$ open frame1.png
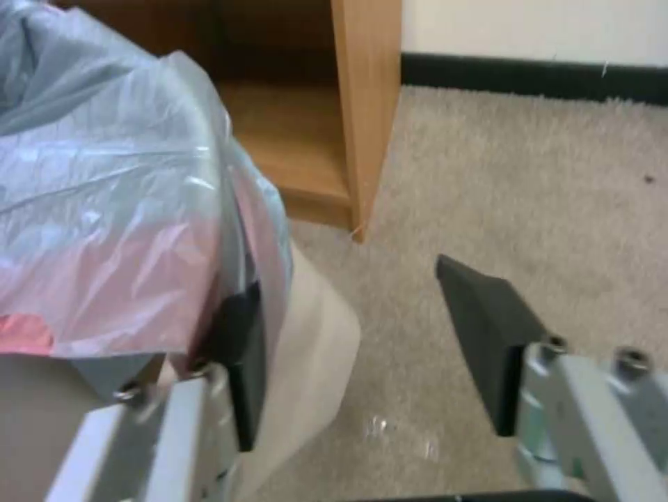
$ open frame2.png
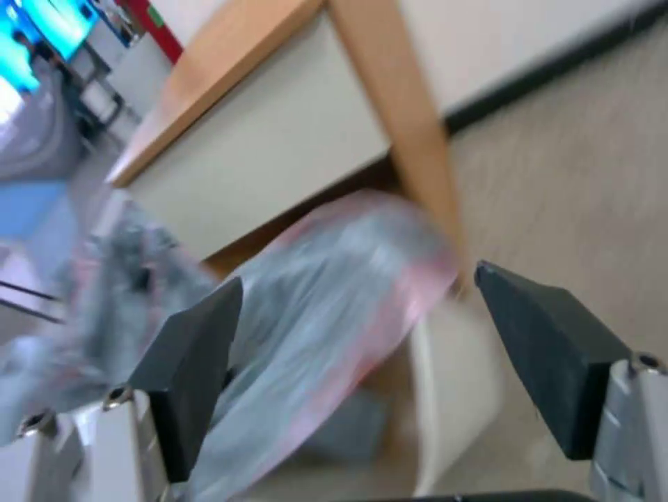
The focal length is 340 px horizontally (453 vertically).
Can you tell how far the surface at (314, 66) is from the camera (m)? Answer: 0.350
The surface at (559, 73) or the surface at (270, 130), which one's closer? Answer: surface at (270, 130)
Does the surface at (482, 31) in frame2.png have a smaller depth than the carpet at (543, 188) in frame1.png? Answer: No.
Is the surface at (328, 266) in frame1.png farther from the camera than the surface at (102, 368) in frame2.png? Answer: No.
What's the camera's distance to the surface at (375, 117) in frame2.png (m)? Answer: 0.386
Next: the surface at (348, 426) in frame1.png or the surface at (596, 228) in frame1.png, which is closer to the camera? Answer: surface at (348, 426) in frame1.png
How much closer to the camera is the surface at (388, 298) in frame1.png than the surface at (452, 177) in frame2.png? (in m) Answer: 0.215
